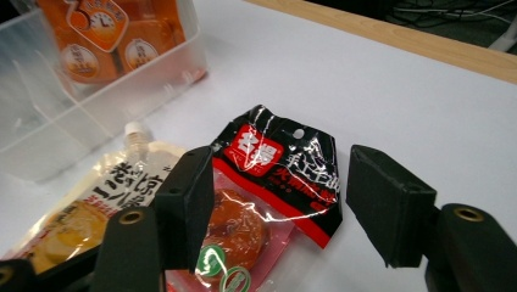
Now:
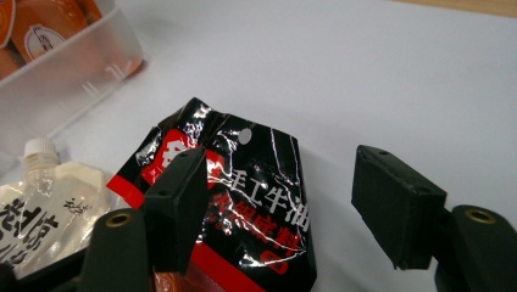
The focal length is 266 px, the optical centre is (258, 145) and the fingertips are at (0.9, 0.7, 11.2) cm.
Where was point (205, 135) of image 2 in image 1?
[269, 131]
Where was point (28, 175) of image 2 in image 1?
[130, 147]
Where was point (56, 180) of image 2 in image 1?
[151, 152]
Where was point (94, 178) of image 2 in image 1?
[181, 153]
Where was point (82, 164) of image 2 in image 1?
[169, 143]
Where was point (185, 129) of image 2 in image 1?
[255, 125]
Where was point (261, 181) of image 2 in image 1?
[310, 162]
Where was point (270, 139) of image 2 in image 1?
[316, 137]
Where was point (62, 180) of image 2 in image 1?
[156, 153]
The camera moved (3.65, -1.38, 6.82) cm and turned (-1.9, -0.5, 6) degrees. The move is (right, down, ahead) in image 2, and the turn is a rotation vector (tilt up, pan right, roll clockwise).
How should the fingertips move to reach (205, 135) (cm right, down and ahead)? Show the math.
In image 1: (269, 131)
Lens distortion: small
Without the rotation = (269, 131) rotated by (1.9, 0.5, -6) degrees = (269, 121)
Parallax in x = 269 - 205 = 64 px
Pixels from centre = 269 - 258 = 11 px
Depth = (focal length * move right - pixels from centre * move ahead) / parallax = (266 * 3.65 - 11 * 6.82) / 64 = (970.9 - 75.02) / 64 = 895.88 / 64 = 14.0 cm
Right of the camera = (x - centre x) * depth / focal length = (205 - 258) * 14.0 / 266 = -2.8 cm
Down from the camera = (y - centre y) * depth / focal length = (135 - 145) * 14.0 / 266 = -0.5 cm
From the fingertips = (right, down, depth) - fingertips = (-2.8, -0.5, 14.0) - (0.9, 0.7, 11.2) = (-3.7, -1.2, 2.8) cm
Between the fingers? no
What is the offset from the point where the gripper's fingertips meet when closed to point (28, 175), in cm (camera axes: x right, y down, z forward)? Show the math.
In image 1: (130, 147)
Lens distortion: small
Without the rotation = (130, 147) rotated by (1.9, 0.5, -6) degrees = (133, 151)
Parallax in x = 133 - 28 = 105 px
Pixels from centre = 133 - 258 = -125 px
Depth = (focal length * move right - pixels from centre * move ahead) / parallax = (266 * 3.65 - (-125) * 6.82) / 105 = (970.9 - (-852.5)) / 105 = 1823.4 / 105 = 17.4 cm
Right of the camera: about -15.2 cm
Down from the camera: about 2.0 cm
From the fingertips = (right, down, depth) - fingertips = (-15.2, 2.0, 17.4) - (0.9, 0.7, 11.2) = (-16.1, 1.3, 6.2) cm
Between the fingers? no
